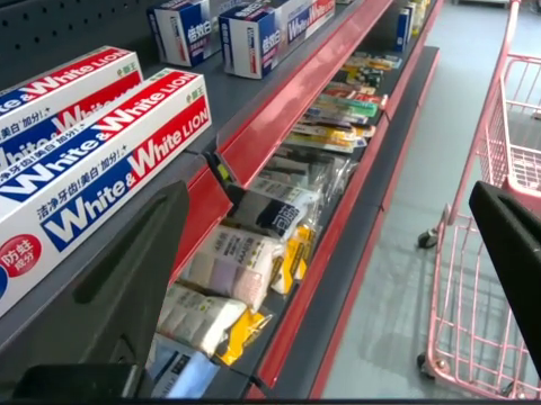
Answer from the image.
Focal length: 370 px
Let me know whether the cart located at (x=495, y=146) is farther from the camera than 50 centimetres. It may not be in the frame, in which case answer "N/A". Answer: yes
